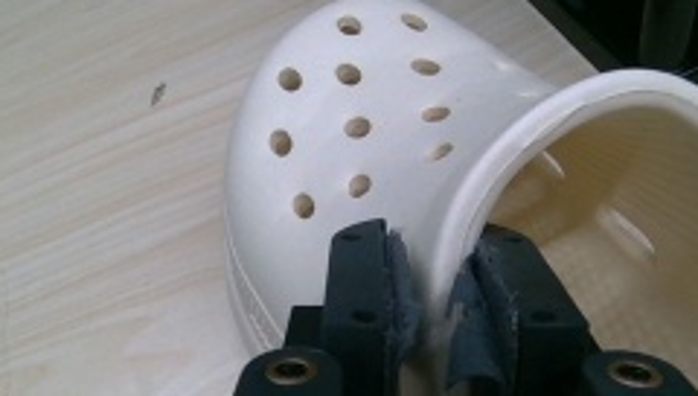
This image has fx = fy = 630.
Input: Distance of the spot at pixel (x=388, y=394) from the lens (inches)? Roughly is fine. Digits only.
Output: 3
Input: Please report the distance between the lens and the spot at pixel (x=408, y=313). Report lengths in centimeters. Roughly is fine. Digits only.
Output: 9
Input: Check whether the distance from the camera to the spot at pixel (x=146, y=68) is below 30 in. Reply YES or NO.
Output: YES.
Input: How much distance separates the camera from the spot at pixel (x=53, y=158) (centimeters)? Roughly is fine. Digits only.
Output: 29
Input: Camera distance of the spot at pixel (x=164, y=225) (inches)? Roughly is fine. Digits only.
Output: 10
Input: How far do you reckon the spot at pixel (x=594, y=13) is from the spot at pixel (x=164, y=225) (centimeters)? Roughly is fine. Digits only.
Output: 19
